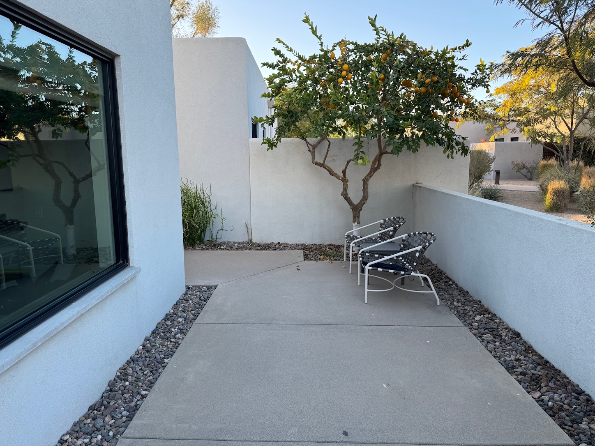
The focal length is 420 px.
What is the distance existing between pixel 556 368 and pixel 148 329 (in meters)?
3.23

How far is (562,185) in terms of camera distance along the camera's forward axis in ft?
32.2

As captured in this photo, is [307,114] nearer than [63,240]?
No

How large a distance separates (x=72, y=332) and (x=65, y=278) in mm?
395

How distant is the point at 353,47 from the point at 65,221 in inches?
183

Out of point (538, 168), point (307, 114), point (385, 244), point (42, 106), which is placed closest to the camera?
point (42, 106)

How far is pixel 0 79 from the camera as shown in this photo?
6.93ft

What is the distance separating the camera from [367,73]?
5.87 m

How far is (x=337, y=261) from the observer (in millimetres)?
6268

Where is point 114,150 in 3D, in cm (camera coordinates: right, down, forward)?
(-140, -56, 318)

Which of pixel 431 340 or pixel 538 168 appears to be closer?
pixel 431 340

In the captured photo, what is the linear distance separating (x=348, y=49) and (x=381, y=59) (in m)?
0.50

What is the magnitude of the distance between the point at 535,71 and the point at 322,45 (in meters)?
3.65

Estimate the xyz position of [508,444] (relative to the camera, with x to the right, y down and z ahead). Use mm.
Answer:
(1137, 1194, 2248)

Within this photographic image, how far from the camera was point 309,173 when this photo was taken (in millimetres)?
7219

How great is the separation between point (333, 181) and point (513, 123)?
20.1m

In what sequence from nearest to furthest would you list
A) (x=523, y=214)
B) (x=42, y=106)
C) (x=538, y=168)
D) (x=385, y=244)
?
(x=42, y=106)
(x=523, y=214)
(x=385, y=244)
(x=538, y=168)

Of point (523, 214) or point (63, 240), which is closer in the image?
point (63, 240)

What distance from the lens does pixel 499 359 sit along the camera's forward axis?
322 centimetres

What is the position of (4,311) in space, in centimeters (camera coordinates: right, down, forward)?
(-147, 45, 209)

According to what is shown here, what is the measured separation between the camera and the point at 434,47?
18.8 ft

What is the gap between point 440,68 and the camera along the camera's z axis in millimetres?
5711

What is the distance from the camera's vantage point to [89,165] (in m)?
2.95
